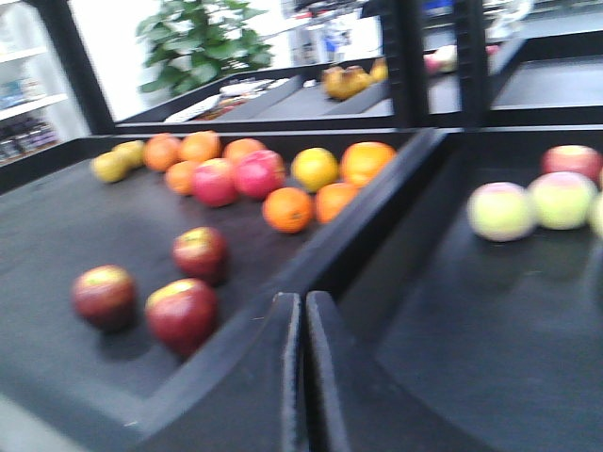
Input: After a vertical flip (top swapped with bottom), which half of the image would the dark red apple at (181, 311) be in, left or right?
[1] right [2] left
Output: 2
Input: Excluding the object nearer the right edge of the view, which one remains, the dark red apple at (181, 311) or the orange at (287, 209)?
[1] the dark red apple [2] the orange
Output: 1
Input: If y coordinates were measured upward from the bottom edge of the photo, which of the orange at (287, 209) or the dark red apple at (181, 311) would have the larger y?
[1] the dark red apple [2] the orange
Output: 2
